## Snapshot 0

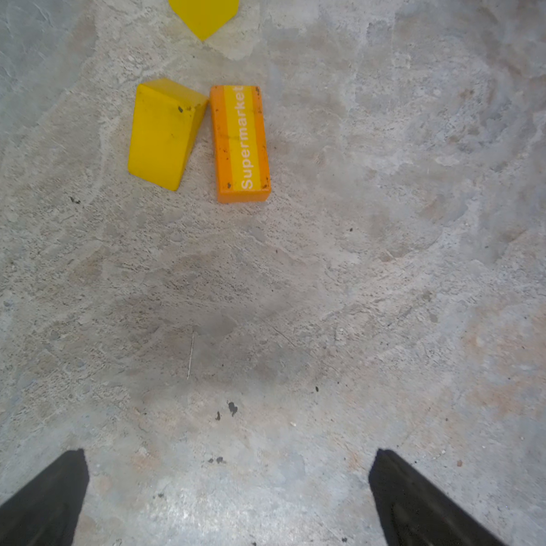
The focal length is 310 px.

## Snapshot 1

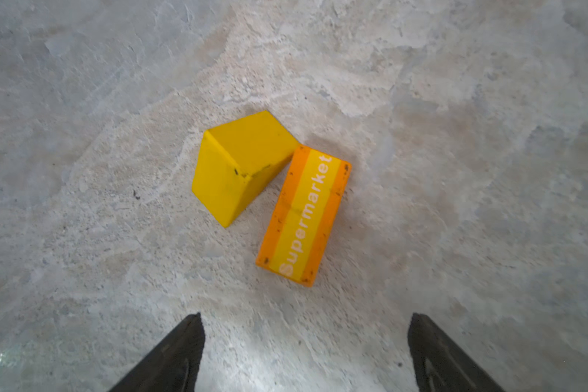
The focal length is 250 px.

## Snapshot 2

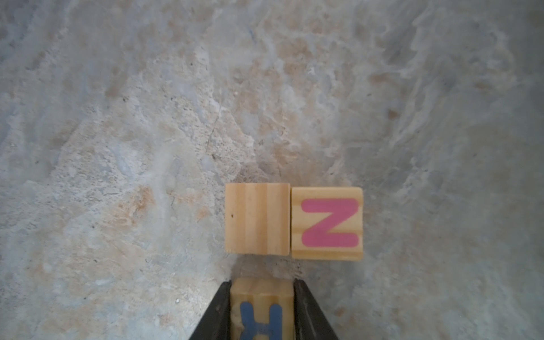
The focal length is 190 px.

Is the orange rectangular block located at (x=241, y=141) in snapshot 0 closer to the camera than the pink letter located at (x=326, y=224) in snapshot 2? no
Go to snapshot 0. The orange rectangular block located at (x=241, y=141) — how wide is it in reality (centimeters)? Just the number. 2.8
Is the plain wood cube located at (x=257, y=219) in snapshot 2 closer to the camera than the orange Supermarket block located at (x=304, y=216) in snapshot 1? yes
